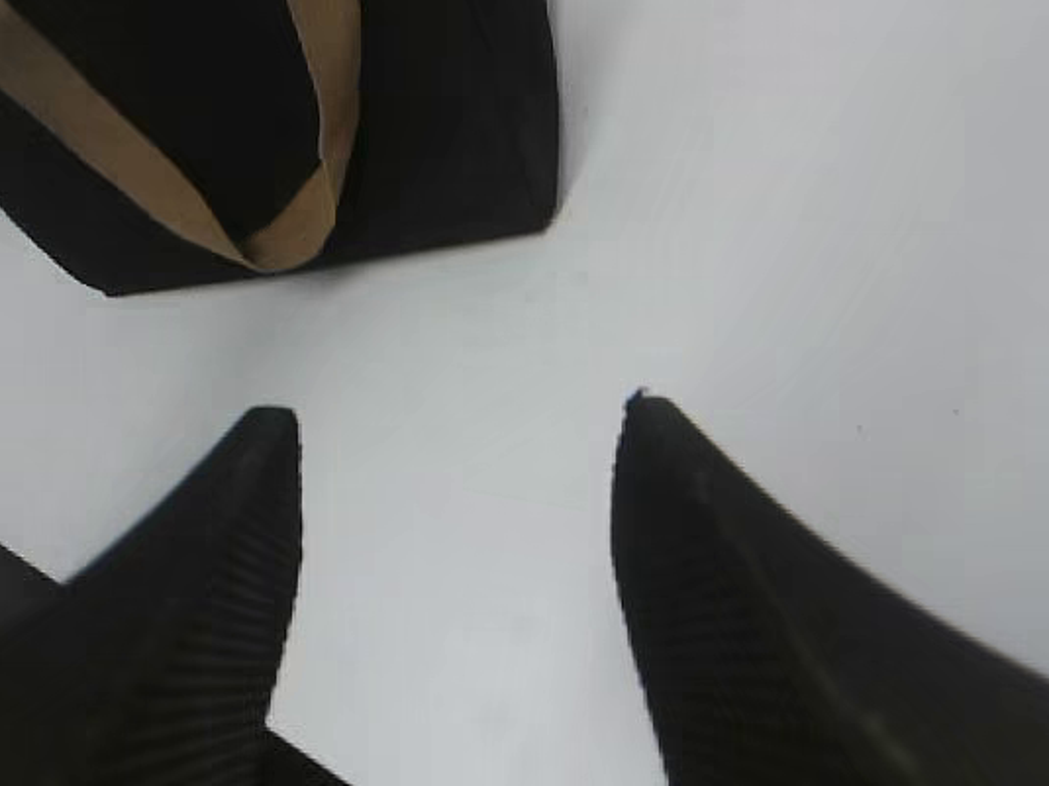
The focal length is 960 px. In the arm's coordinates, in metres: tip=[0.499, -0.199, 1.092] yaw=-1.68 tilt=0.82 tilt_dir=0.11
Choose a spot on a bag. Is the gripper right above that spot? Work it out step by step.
Bag: pixel (230, 22)
Going straight down, the gripper lands at: (620, 601)
Gap right in the picture ~ -0.120 m
Gap up in the picture ~ 0.202 m
Picture right, in the arm's axes = (cos(yaw), sin(yaw)) = (cos(-1.68), sin(-1.68)) = (-0.109, -0.994)
Picture up, in the arm's axes = (-sin(yaw), cos(yaw)) = (0.994, -0.109)
Move = gap right * picture right + gap up * picture up = -0.120 * (-0.109, -0.994) + 0.202 * (0.994, -0.109) = (0.214, 0.097) m
Target = tip + move = (0.499, -0.199) + (0.214, 0.097) = (0.713, -0.102) m
Length of the move = sqrt(0.214**2 + 0.097**2) = 0.235 m
Lined up (within 0.02 m)? 0.235 >= 0.02, so no
